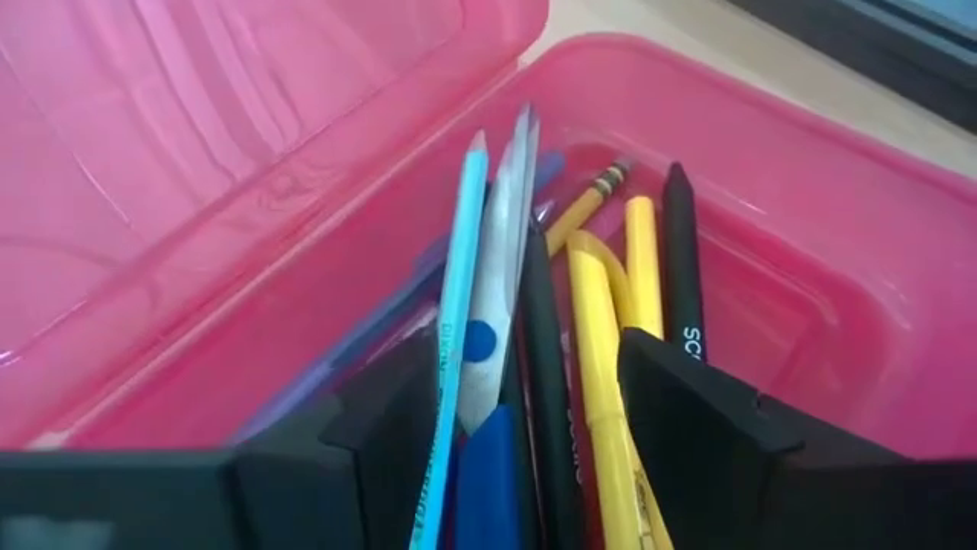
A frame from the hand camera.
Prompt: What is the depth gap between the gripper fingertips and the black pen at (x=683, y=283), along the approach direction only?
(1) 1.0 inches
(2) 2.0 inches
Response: 1

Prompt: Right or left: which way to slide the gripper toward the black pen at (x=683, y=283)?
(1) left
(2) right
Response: 2

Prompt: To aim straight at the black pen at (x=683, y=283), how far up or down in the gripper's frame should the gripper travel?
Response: Up: 0.3 inches.

